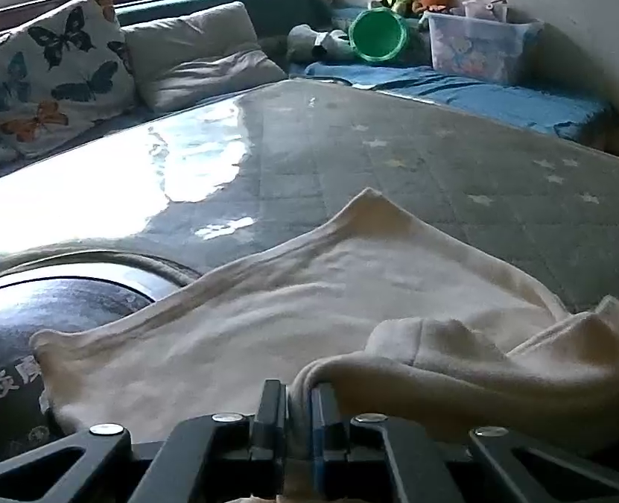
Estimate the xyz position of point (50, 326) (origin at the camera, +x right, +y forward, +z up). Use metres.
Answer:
(-0.170, 0.335, -0.049)

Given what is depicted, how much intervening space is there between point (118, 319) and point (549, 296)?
0.273 meters

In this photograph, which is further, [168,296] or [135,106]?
[135,106]

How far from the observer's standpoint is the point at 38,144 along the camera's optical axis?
1576 mm

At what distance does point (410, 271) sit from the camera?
1.209 ft

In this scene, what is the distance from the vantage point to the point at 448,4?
2202 millimetres

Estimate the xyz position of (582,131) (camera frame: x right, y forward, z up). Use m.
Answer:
(0.865, 1.590, 0.383)

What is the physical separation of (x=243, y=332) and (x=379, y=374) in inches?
6.59

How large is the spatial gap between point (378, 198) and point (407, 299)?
113 millimetres

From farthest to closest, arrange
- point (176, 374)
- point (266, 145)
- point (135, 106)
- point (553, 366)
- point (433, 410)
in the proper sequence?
point (135, 106) → point (266, 145) → point (176, 374) → point (553, 366) → point (433, 410)

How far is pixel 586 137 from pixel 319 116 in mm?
1313

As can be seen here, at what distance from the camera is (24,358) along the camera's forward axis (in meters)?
0.308

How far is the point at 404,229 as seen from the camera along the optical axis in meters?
0.407

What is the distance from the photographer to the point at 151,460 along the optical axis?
0.090 m

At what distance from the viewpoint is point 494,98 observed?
180.6 centimetres

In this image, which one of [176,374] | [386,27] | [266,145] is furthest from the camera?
[386,27]

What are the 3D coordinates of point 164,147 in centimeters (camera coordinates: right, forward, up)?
(-16.1, 60.0, 11.6)

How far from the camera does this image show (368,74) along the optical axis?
2064mm

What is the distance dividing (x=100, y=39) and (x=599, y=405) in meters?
1.970

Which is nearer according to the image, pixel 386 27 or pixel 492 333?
pixel 492 333

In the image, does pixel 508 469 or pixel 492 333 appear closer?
pixel 508 469

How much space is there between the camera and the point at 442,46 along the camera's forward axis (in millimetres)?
2059

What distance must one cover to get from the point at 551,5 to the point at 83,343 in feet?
7.148
